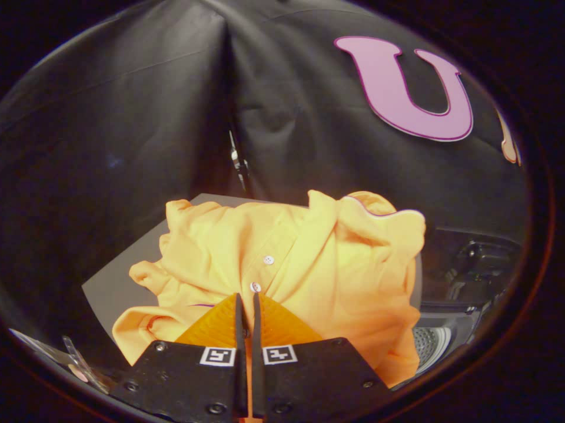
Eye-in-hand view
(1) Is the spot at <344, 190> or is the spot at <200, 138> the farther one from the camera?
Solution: The spot at <344, 190> lies farther out.
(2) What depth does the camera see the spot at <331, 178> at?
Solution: Its depth is about 0.499 metres.
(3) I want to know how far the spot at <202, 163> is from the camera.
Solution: I'd estimate 0.396 metres.
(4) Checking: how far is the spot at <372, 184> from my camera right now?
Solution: About 0.451 metres from the camera.
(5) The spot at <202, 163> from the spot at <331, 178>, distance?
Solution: Roughly 0.326 metres.
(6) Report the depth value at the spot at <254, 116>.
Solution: It's about 0.444 metres away.
